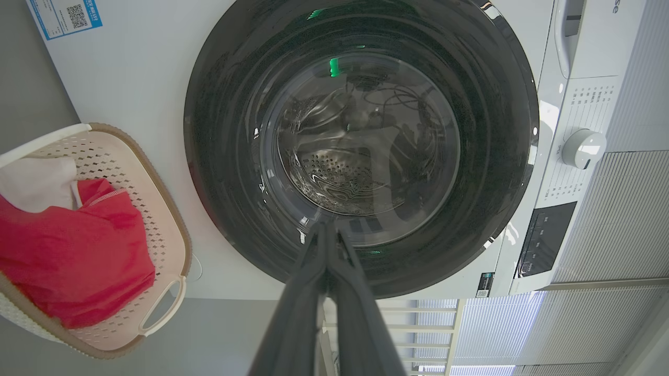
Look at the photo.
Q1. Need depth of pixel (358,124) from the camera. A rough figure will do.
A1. About 37 cm.

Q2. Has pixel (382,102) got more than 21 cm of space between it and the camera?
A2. Yes.

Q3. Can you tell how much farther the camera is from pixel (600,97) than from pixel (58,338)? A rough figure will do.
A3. About 4 cm.

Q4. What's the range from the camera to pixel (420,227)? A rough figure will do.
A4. About 39 cm.

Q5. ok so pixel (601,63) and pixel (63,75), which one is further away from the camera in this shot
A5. Pixel (63,75).

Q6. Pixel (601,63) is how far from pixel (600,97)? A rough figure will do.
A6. About 4 cm.

